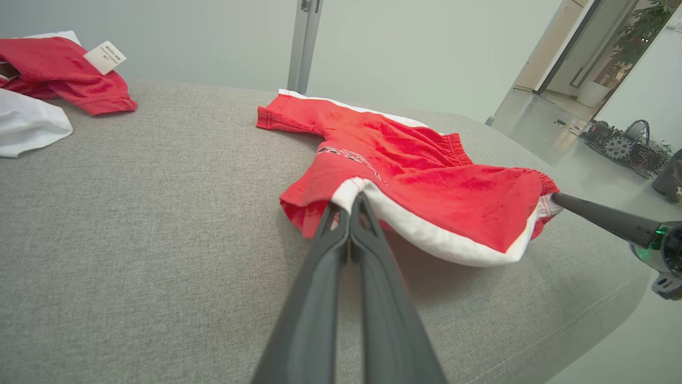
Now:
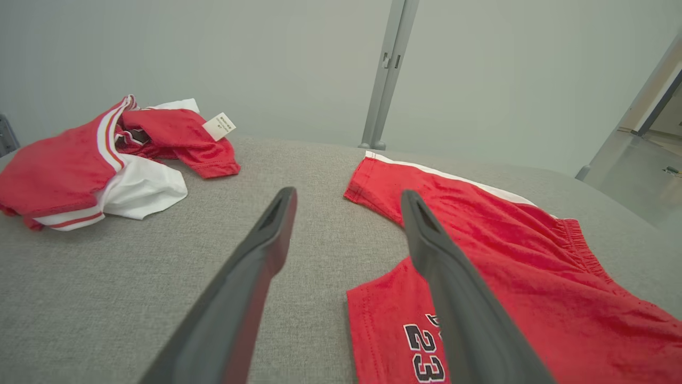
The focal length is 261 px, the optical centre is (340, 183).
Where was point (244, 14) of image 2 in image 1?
out of view
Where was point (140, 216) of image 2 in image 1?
[15, 154]
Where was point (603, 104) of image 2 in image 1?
[503, 58]
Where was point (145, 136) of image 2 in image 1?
[11, 69]
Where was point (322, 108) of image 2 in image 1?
[239, 54]
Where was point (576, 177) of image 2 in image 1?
[484, 123]
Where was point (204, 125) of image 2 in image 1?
[86, 55]
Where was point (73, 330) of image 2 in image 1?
out of view
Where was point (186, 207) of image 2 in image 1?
[72, 144]
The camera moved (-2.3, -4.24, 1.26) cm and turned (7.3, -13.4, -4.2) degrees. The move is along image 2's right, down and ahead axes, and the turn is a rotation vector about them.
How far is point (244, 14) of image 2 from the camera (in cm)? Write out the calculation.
In image 1: out of view, so can't triangulate
Depth by eye: about 56.0 cm
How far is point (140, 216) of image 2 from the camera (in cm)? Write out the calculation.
In image 1: (15, 154)
Lens distortion: too large to triangulate
Depth by eye: about 23.0 cm
